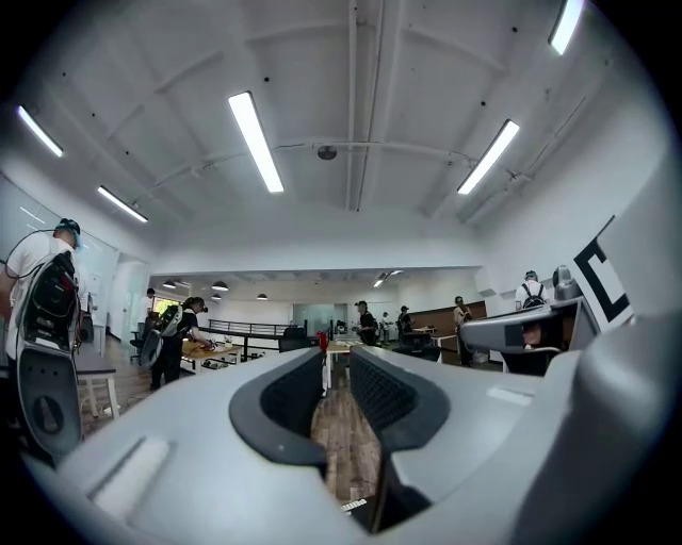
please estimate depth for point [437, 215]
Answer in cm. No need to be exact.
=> 306
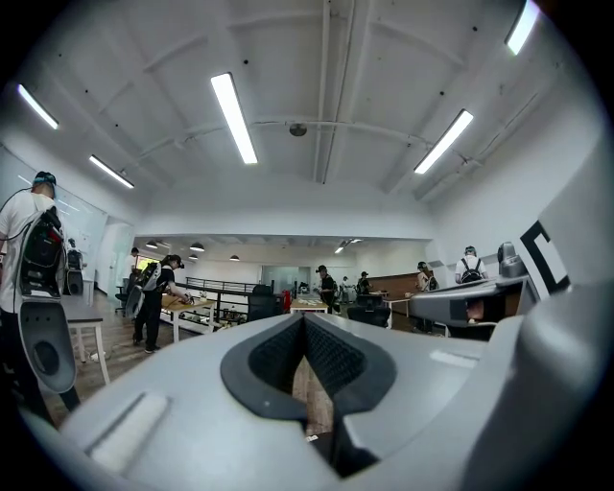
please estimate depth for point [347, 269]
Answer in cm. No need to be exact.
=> 506
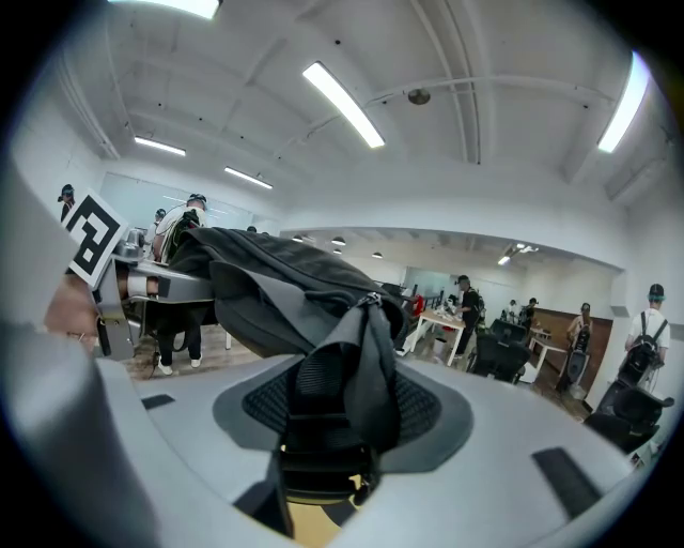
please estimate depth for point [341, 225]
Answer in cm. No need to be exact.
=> 351
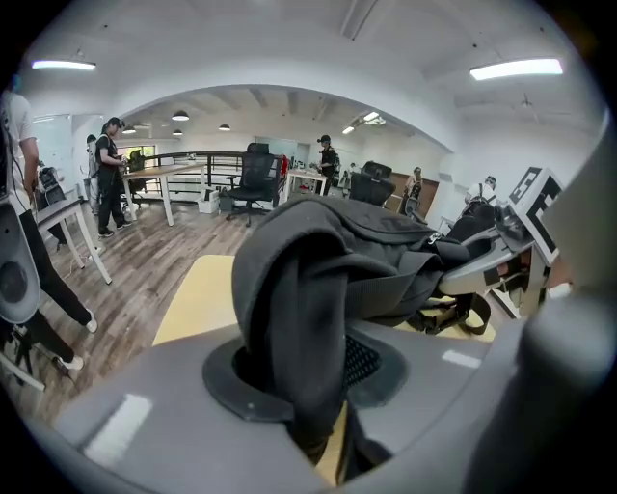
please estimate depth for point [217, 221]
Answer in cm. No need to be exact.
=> 193
